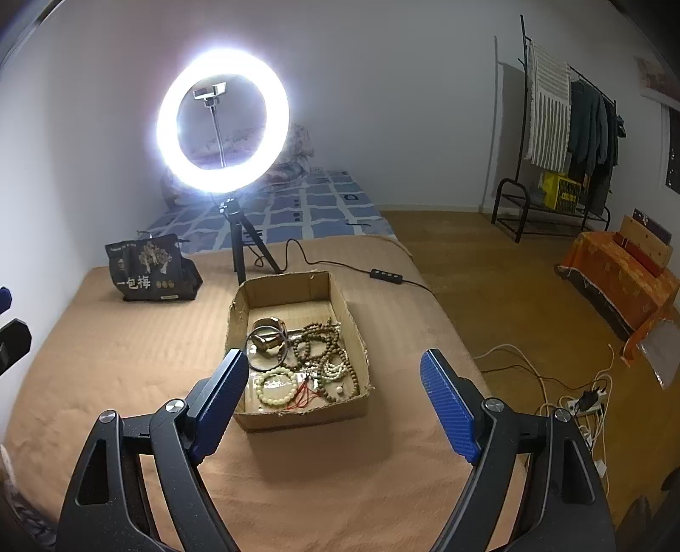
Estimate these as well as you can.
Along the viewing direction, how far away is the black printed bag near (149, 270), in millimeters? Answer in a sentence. The camera sees the black printed bag near (149, 270) at a depth of 473 millimeters.
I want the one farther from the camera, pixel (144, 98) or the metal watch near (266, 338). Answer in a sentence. Of the two, pixel (144, 98) and the metal watch near (266, 338), the farther is pixel (144, 98).
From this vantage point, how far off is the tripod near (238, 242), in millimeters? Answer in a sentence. The estimated depth of the tripod near (238, 242) from the camera is 483 millimeters.
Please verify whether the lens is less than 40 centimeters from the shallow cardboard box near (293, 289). no
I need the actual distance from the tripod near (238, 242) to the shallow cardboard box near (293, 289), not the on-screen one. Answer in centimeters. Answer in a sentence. Measured in 3D, the distance from the tripod near (238, 242) to the shallow cardboard box near (293, 289) is 14.4 centimeters.
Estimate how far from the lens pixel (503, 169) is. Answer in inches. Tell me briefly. Pixel (503, 169) lies at roughly 66.1 inches from the camera.
